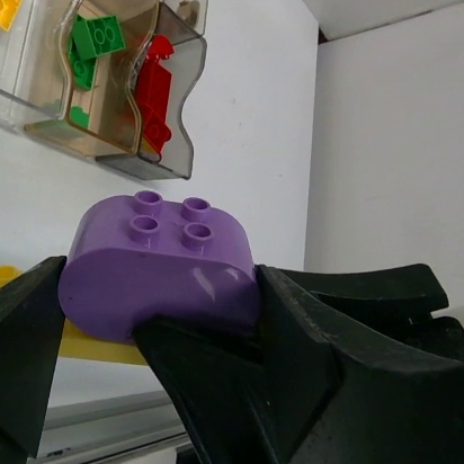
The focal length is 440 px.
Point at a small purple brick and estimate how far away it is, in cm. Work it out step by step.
Location: (150, 257)
Endpoints: (63, 271), (251, 258)
Apparent size = √((251 − 63)² + (271 − 258)²) = 188 px
Real size ≈ 5.7 cm
Depth = focal length × real size / apparent size = 440 × 5.7 / 188 = 13.3 cm
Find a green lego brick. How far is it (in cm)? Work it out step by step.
Location: (97, 37)
Endpoints: (92, 19), (102, 54)
Apparent size = √((102 − 92)² + (54 − 19)²) = 36 px
Real size ≈ 3.2 cm
Depth = focal length × real size / apparent size = 440 × 3.2 / 36 = 39.1 cm
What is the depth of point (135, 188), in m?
0.48
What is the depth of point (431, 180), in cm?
76.5
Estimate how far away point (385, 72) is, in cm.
85.5
